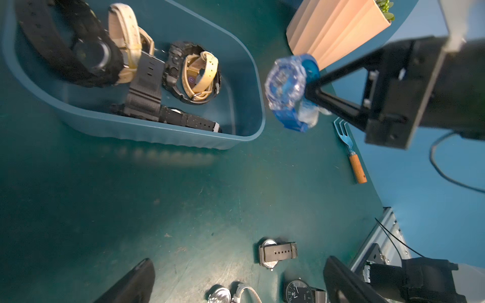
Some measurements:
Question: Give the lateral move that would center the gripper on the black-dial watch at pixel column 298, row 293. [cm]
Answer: Estimate: 8.8 centimeters right.

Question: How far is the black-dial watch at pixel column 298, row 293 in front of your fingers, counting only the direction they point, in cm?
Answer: 7.9 centimeters forward.

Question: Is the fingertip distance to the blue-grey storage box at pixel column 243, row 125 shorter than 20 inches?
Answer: Yes

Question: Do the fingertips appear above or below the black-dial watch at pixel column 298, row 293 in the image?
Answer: The fingertips appear above the black-dial watch at pixel column 298, row 293 in the image.

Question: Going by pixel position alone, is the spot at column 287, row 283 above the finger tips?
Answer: No.

